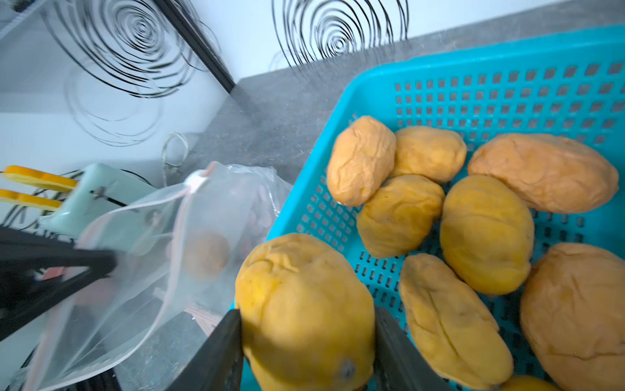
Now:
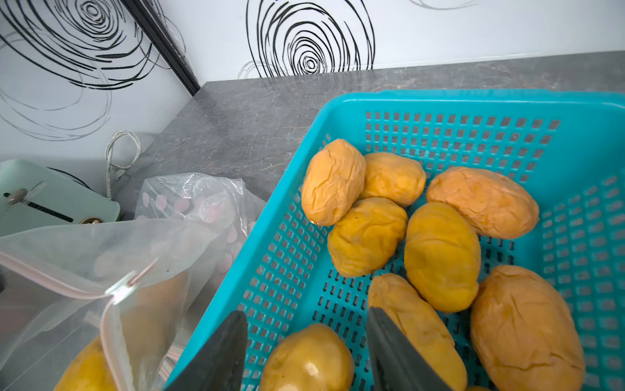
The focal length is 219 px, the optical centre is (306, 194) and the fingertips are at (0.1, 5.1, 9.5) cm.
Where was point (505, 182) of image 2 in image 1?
[569, 146]
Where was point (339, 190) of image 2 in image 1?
[365, 168]
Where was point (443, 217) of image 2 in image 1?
[485, 191]
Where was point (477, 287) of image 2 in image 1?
[527, 267]
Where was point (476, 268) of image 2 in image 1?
[526, 246]
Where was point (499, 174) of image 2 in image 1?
[562, 138]
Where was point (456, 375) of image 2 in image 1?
[499, 360]
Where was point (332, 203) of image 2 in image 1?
[358, 182]
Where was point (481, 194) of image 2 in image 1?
[535, 162]
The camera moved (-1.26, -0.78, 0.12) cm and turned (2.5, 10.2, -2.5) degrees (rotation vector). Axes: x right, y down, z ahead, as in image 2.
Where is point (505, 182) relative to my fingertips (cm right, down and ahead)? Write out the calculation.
Same point in image 1: (569, 146)
Lens distortion: small
Corrected for the turn = (569, 146) rotated by (-2.5, -10.2, 2.5) degrees = (490, 172)
Shift in x = 490 - 505 = -15 px
Pixels from centre = 490 - 306 = 184 px
Depth = (focal length * move right - pixels from centre * move ahead) / shift = (219 * (-1.26) - 184 * 0.12) / (-15) = (-275.94 - 22.08) / (-15) = -298.02 / (-15) = 19.9 cm
Right of the camera = (x - centre x) * depth / focal length = (505 - 306) * 19.9 / 219 = 18.1 cm
Down from the camera = (y - centre y) * depth / focal length = (182 - 194) * 19.9 / 219 = -1.1 cm
From the fingertips = (right, down, depth) - fingertips = (18.1, -1.1, 19.9) - (0.1, 5.1, 9.5) = (18.0, -6.2, 10.4) cm
Is that point where the fingertips would close? no
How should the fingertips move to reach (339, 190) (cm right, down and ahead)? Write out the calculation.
Same point in image 1: (365, 168)
Lens distortion: small
Corrected for the turn = (365, 168) rotated by (-2.5, -10.2, 2.5) degrees = (325, 180)
Shift in x = 325 - 339 = -14 px
Pixels from centre = 325 - 306 = 19 px
Depth = (focal length * move right - pixels from centre * move ahead) / shift = (219 * (-1.26) - 19 * 0.12) / (-14) = (-275.94 - 2.28) / (-14) = -278.22 / (-14) = 19.9 cm
Right of the camera = (x - centre x) * depth / focal length = (339 - 306) * 19.9 / 219 = 3.0 cm
Down from the camera = (y - centre y) * depth / focal length = (190 - 194) * 19.9 / 219 = -0.4 cm
From the fingertips = (right, down, depth) - fingertips = (3.0, -0.4, 19.9) - (0.1, 5.1, 9.5) = (2.9, -5.5, 10.4) cm
Is that point where the fingertips would close? no
